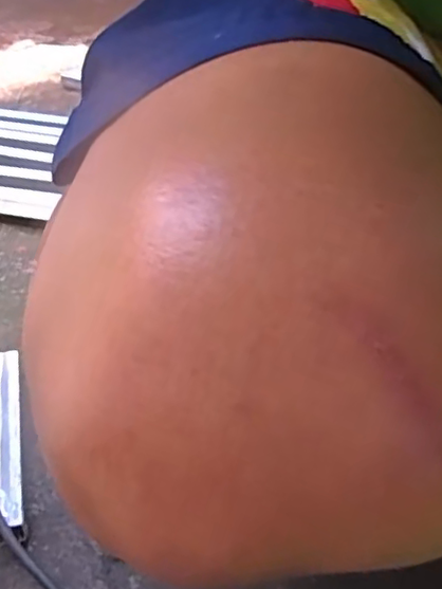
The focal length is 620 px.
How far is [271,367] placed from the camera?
0.106 meters

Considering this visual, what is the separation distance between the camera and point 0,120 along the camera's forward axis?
0.906m

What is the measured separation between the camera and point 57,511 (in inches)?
15.89

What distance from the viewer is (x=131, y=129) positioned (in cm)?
16.7

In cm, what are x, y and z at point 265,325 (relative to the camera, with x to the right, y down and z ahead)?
(0.7, 0.5, 10.6)

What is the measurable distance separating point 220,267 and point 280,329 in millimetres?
15

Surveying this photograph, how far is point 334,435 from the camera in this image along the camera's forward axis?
0.106 meters

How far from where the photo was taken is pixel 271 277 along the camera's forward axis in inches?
4.22

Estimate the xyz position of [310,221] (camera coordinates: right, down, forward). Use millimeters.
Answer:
(14, -12, 110)

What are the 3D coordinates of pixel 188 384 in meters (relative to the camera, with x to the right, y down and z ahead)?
(-0.006, 0.016, 0.108)

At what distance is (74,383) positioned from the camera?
11.9cm

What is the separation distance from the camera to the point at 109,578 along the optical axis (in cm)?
37.2

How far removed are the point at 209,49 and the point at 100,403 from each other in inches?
4.12

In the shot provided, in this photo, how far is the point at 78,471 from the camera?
0.122m
